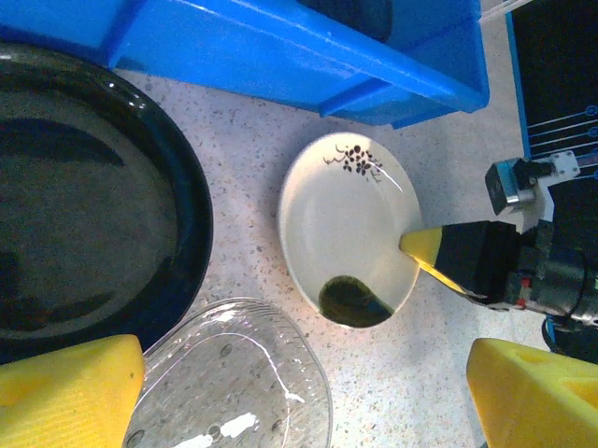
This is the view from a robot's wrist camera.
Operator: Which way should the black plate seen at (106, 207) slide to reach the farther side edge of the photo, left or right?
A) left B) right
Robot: B) right
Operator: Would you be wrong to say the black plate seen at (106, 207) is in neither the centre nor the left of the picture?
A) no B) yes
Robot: B) yes
